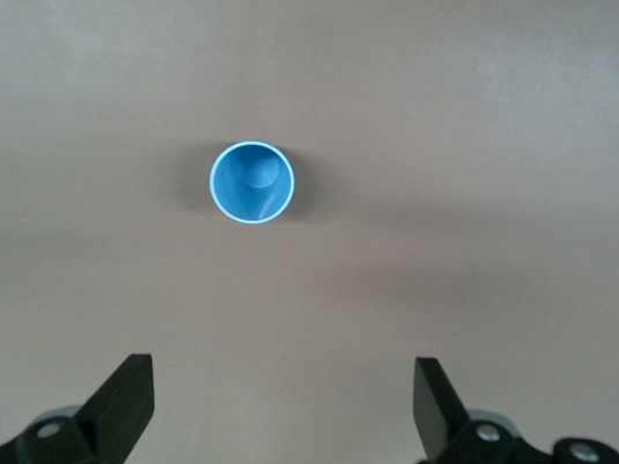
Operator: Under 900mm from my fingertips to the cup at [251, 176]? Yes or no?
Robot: Yes.
